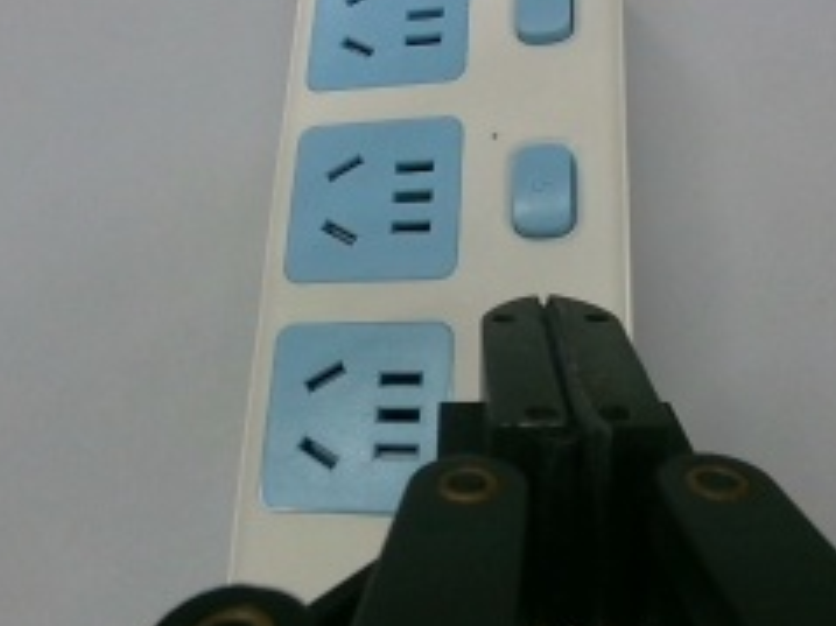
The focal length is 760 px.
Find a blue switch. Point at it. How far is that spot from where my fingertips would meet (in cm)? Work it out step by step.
Where the fingertips would meet: at (547, 358), depth ≈ 11.4 cm
Blue switch: at (540, 159), depth ≈ 14.2 cm
Forward = object depth − fingertip depth = 14.2 − 11.4 = 2.8 cm
Right of the fingertips ≈ 0.1 cm
Down from the fingertips ≈ -3.5 cm
Total distance = √(forward² + right² + down²) = √(2.8² + 0.1² + (-3.5)²) = 4.5 cm
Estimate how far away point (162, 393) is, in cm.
17.6
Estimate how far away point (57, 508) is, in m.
0.172
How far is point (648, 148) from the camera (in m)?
0.173
